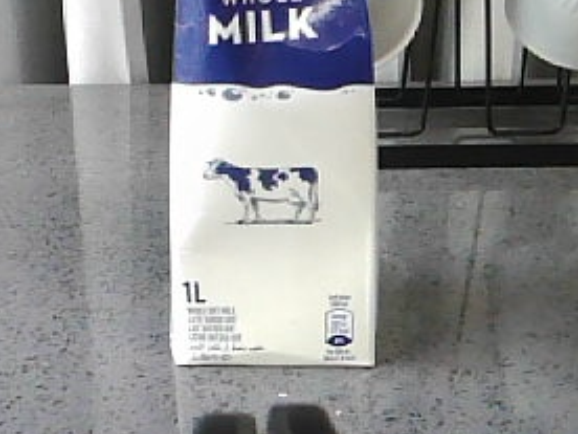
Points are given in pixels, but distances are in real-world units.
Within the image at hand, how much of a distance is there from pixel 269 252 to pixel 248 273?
11 mm

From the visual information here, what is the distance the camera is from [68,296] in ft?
1.44

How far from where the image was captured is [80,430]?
34.3 cm

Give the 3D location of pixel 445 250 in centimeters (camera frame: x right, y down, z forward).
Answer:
(7.2, 1.6, 47.6)

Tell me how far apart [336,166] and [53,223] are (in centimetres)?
21.6

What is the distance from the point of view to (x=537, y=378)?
1.214 ft

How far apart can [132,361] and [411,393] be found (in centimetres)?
10.4

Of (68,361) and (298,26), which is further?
(68,361)

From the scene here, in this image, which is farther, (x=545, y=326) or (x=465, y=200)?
(x=465, y=200)

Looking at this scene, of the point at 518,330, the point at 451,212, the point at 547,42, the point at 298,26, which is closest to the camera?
the point at 298,26

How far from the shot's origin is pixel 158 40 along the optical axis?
771mm

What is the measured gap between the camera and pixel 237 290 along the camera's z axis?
0.36 meters

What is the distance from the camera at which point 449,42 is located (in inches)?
29.11

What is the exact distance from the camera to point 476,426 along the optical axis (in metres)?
0.34

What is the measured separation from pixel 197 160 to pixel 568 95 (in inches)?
14.83

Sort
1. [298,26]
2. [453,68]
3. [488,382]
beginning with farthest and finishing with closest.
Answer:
[453,68] > [488,382] > [298,26]

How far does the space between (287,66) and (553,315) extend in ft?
0.54

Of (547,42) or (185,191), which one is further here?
(547,42)

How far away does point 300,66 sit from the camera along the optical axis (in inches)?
12.95

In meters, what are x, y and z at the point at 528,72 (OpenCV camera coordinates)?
(0.169, -0.102, 0.726)

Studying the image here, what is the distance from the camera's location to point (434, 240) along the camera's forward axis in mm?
486

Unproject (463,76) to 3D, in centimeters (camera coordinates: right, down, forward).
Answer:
(12.6, -10.1, 73.9)

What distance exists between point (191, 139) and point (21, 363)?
0.12 m
